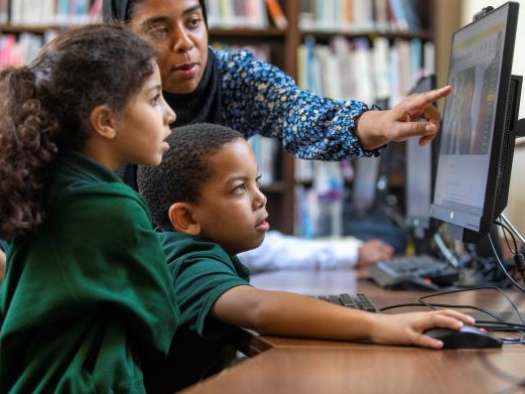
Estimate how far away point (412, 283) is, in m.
1.838
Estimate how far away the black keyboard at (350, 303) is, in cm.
136.9
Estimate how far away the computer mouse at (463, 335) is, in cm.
105.2
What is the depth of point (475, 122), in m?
1.303
